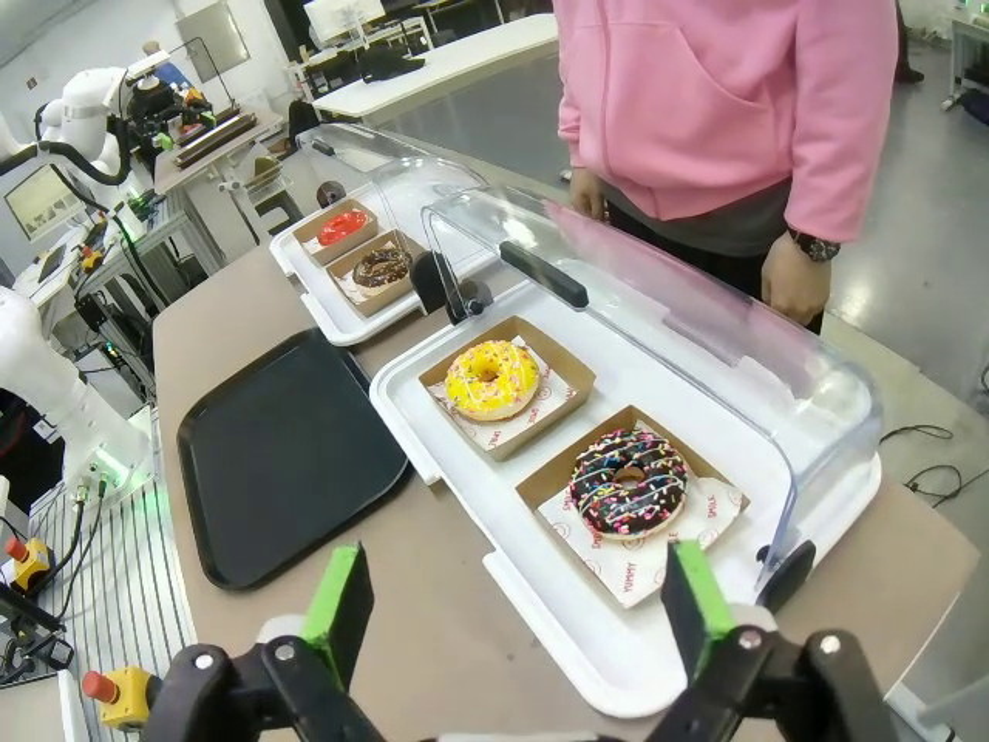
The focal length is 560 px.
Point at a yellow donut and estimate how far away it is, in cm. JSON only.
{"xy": [492, 379], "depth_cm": 56.2}
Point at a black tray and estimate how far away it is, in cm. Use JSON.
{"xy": [289, 455], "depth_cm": 60.6}
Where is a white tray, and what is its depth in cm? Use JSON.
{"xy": [615, 653], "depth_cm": 36.1}
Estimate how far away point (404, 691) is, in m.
0.387
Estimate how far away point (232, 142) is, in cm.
177.1
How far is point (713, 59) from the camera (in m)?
0.462
